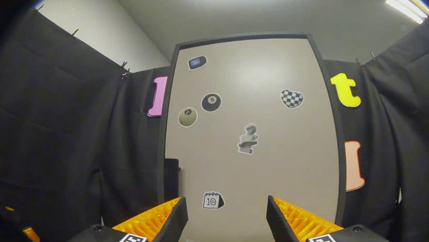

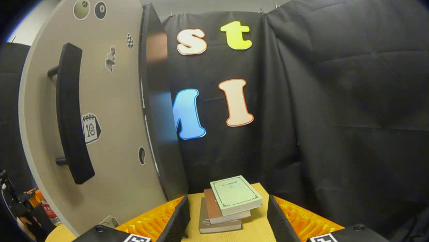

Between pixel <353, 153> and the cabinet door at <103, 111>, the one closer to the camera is the cabinet door at <103, 111>.
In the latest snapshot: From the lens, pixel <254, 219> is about 53.7 cm away.
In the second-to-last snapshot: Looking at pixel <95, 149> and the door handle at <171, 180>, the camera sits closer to the door handle at <171, 180>.
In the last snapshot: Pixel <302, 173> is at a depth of 78.2 cm.
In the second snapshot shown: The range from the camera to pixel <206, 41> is 91.5 cm.
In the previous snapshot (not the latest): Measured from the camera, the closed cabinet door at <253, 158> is 29.1 cm away.
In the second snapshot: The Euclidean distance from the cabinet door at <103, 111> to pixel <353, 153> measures 83.7 cm.
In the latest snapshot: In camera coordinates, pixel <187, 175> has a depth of 85.5 cm.
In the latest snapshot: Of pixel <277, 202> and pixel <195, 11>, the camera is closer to pixel <277, 202>.
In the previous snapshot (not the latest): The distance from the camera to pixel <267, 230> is 23.4 cm.
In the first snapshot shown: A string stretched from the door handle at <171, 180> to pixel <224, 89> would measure 24.3 cm.
